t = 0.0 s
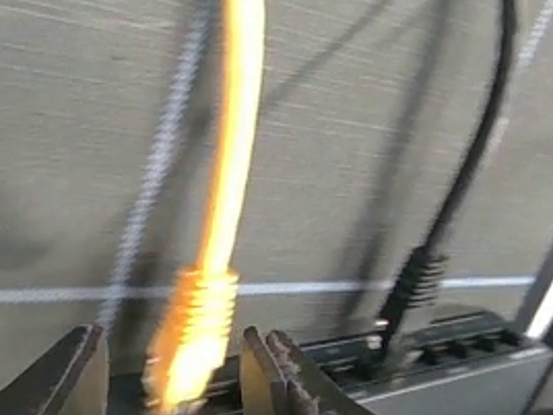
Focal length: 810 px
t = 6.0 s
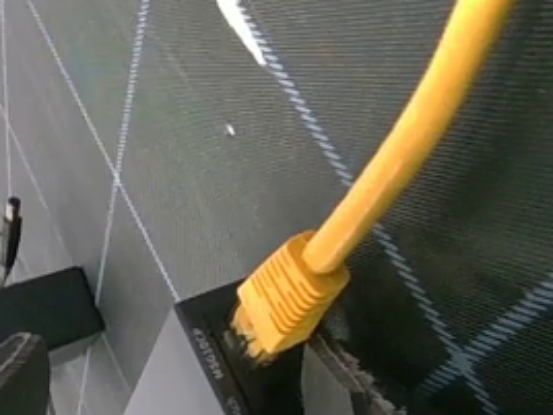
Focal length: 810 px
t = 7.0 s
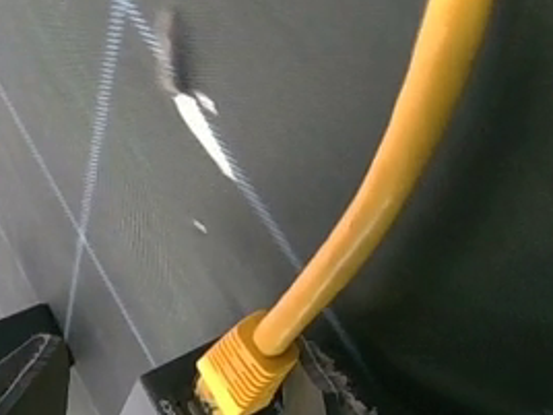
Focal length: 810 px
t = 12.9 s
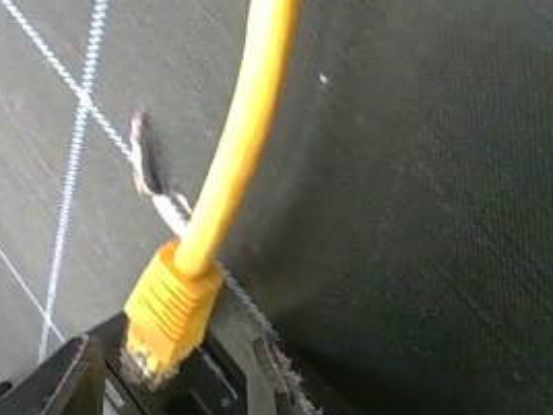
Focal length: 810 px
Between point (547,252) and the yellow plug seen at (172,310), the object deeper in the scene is the yellow plug seen at (172,310).
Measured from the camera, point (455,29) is 0.09 m away.
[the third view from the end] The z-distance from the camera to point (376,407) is 0.11 m.
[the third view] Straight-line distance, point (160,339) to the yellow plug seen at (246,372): 0.08 m.
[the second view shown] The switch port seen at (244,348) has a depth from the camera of 0.15 m.
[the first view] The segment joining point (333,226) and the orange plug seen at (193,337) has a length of 0.06 m.
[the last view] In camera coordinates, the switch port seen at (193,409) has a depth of 0.16 m.
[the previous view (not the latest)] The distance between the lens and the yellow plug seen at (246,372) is 0.14 m.
